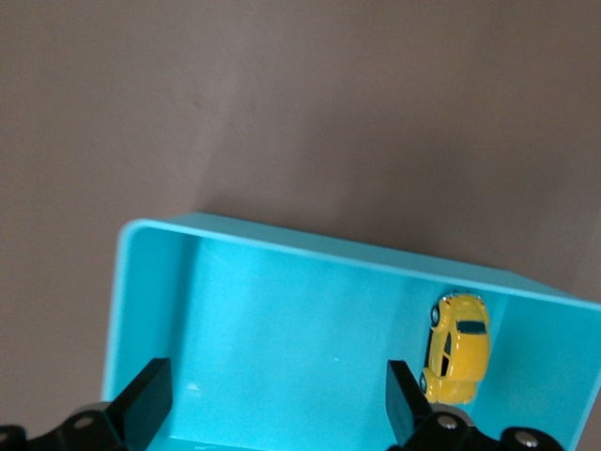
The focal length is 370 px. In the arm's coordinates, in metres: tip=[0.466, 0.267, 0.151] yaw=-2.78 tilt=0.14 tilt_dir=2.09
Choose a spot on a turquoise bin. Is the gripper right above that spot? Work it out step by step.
Turquoise bin: pixel (278, 324)
Where the gripper would land: (287, 261)
Error right in the picture ≈ -0.010 m
Error up in the picture ≈ -0.059 m
Picture right, in the arm's axes = (cos(yaw), sin(yaw)) = (cos(-2.78), sin(-2.78)) = (-0.935, -0.354)
Picture up, in the arm's axes = (-sin(yaw), cos(yaw)) = (0.354, -0.935)
Move = error right × picture right + error up × picture up = -0.010 × (-0.935, -0.354) + (-0.059) × (0.354, -0.935) = (-0.012, 0.059) m
New position = tip + move = (0.466, 0.267) + (-0.012, 0.059) = (0.454, 0.326) m
Distance to move = √((-0.012)² + 0.059²) = 0.060 m
Lined up (within 0.02 m)? 0.060 ≥ 0.02, so no
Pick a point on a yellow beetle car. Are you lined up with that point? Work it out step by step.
Yellow beetle car: pixel (460, 342)
Where the gripper would land: (287, 261)
Error right in the picture ≈ 0.142 m
Error up in the picture ≈ -0.063 m
Picture right, in the arm's axes = (cos(yaw), sin(yaw)) = (cos(-2.78), sin(-2.78)) = (-0.935, -0.354)
Picture up, in the arm's axes = (-sin(yaw), cos(yaw)) = (0.354, -0.935)
Move = error right × picture right + error up × picture up = 0.142 × (-0.935, -0.354) + (-0.063) × (0.354, -0.935) = (-0.155, 0.009) m
New position = tip + move = (0.466, 0.267) + (-0.155, 0.009) = (0.311, 0.276) m
Distance to move = √((-0.155)² + 0.009²) = 0.155 m
Lined up (within 0.02 m)? 0.155 ≥ 0.02, so no
